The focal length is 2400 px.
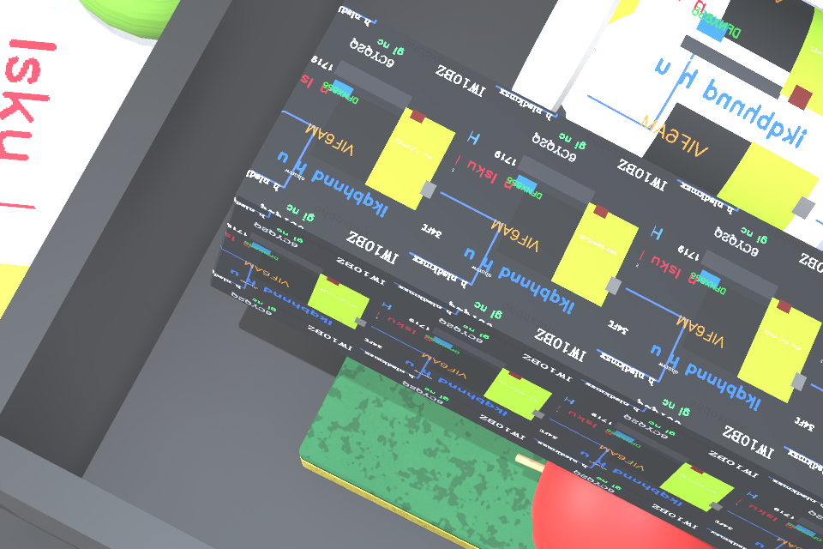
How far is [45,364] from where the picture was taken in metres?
0.680

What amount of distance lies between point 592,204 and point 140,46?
0.267 meters

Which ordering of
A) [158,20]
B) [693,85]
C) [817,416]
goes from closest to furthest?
1. [817,416]
2. [693,85]
3. [158,20]

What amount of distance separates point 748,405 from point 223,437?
248mm

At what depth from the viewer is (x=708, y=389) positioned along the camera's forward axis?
629 mm

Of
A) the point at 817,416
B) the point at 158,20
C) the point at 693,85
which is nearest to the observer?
the point at 817,416

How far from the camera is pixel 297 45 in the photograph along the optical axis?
809mm

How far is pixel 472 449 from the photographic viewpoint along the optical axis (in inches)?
31.34

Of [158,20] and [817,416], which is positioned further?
[158,20]

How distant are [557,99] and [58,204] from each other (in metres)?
0.195

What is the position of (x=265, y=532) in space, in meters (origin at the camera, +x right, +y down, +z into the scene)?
(-0.050, 0.088, 0.817)

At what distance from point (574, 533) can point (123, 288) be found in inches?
6.15

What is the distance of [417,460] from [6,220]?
0.564 feet

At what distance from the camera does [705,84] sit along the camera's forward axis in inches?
29.02

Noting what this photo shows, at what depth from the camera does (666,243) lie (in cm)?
64.1

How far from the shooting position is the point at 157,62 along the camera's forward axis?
677 mm

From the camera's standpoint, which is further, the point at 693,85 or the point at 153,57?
the point at 693,85

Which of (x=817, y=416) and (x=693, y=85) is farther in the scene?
(x=693, y=85)

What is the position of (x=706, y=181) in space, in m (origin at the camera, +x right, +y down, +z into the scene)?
(0.092, -0.029, 0.751)

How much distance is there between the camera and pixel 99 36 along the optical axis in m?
0.857

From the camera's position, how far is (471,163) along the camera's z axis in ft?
2.095

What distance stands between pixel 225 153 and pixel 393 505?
0.129 metres

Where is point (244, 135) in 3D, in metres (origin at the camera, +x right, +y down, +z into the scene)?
(-0.055, -0.046, 0.799)
